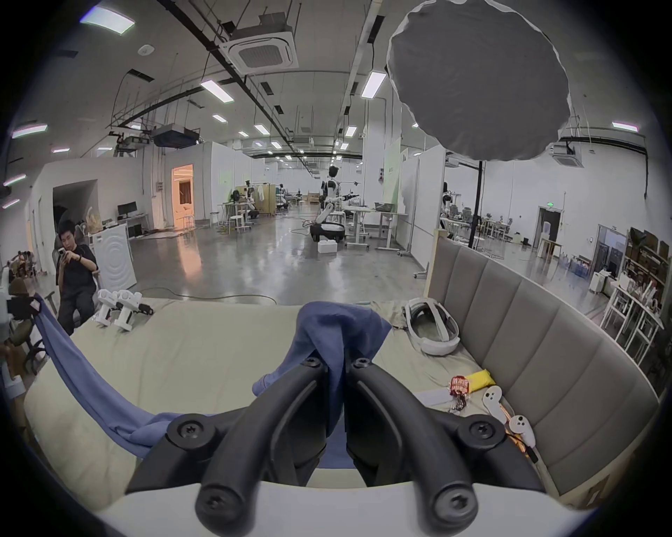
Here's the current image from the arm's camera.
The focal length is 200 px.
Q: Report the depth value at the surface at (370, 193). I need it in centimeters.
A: 538.1
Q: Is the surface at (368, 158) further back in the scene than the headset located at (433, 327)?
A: yes
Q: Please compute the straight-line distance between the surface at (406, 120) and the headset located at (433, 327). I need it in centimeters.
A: 694.4
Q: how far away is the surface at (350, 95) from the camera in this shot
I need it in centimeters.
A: 456.5
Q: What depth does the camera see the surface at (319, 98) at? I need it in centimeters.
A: 487.6
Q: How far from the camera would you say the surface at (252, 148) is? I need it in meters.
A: 6.181
